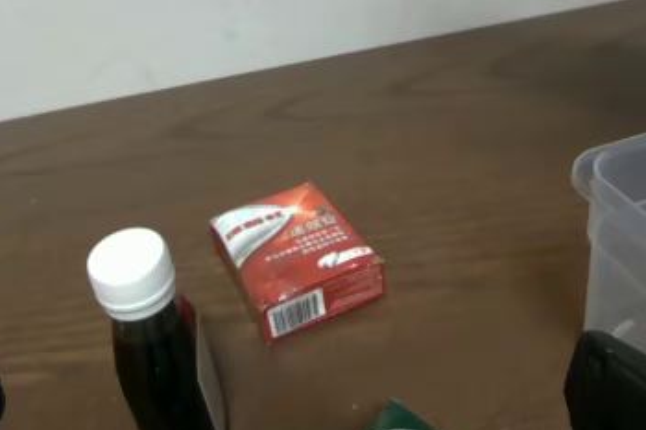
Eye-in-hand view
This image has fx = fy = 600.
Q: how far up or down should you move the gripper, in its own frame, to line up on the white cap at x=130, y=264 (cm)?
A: down 6.1
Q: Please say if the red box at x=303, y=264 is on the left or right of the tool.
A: right
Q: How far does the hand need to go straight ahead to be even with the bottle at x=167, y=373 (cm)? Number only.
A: 9.9
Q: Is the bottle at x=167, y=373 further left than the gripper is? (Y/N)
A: Y
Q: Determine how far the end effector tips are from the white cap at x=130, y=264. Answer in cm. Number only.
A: 13.5
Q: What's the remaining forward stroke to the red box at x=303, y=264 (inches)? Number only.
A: 7.4
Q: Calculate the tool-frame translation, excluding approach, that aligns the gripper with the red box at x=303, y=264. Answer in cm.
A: right 1.9, then down 11.9
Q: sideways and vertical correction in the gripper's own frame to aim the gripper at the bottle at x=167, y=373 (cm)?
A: left 3.9, then down 10.6
